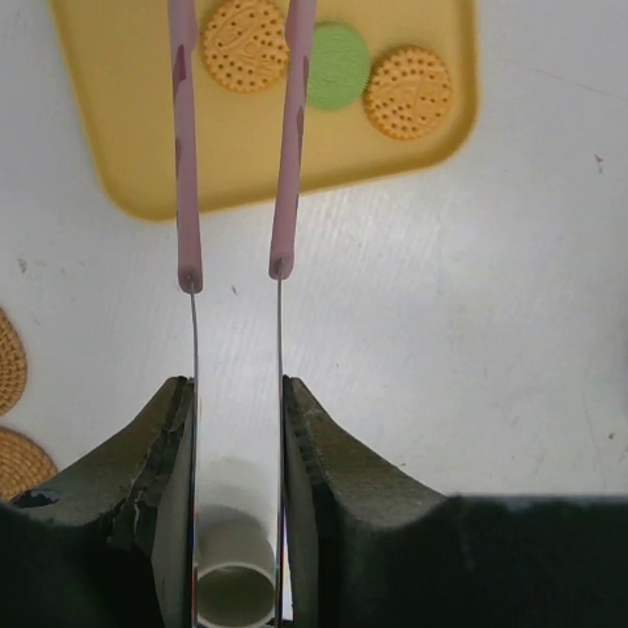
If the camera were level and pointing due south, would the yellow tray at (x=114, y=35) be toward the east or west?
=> East.
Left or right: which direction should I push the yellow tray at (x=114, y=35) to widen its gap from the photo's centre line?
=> Left.
